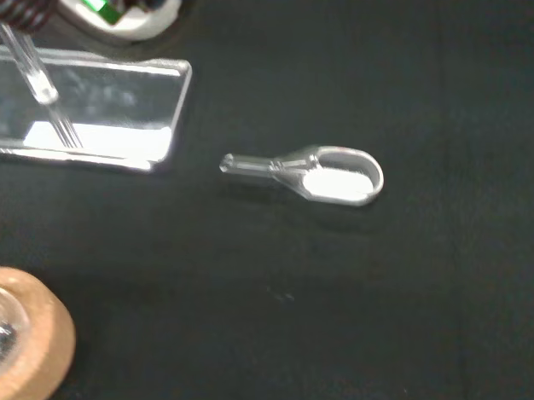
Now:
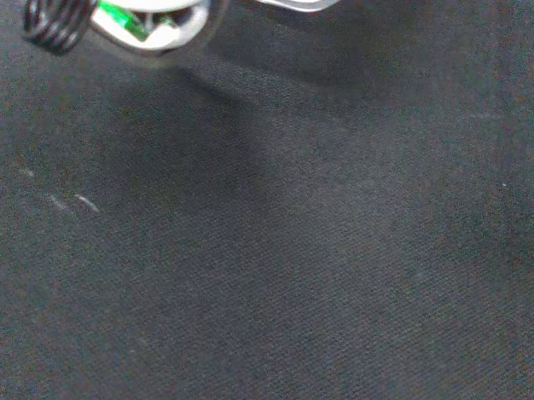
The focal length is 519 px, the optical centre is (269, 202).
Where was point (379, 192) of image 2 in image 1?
[404, 277]
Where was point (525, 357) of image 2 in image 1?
[471, 338]
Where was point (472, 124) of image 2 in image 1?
[442, 241]
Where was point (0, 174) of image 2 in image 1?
[261, 289]
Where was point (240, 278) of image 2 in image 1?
[355, 318]
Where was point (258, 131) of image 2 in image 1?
[351, 258]
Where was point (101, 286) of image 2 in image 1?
[305, 326]
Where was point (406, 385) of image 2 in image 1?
[424, 352]
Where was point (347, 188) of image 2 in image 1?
[391, 278]
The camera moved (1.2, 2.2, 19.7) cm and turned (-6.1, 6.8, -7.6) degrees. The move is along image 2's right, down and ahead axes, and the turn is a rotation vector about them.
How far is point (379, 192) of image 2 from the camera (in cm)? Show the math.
Match in image 1: (404, 277)
Lens distortion: small
Corrected for the turn = (404, 277) rotated by (6.1, -6.8, 7.6) degrees = (332, 233)
Parallax in x = 332 - 379 = -47 px
Pixels from centre = 332 - 269 = 63 px
Depth = (focal length × move right - pixels from centre × move ahead) / parallax = (519 × 1.2 - 63 × 19.7) / (-47) = (622.8 - 1241.1) / (-47) = -618.3 / (-47) = 13.2 cm
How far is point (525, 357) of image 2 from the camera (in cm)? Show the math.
Match in image 1: (471, 338)
Lens distortion: small
Corrected for the turn = (471, 338) rotated by (6.1, -6.8, 7.6) degrees = (384, 297)
Parallax in x = 384 - 525 = -141 px
Pixels from centre = 384 - 269 = 115 px
Depth = (focal length × move right - pixels from centre × move ahead) / parallax = (519 × 1.2 - 115 × 19.7) / (-141) = (622.8 - 2265.5) / (-141) = -1642.7 / (-141) = 11.7 cm
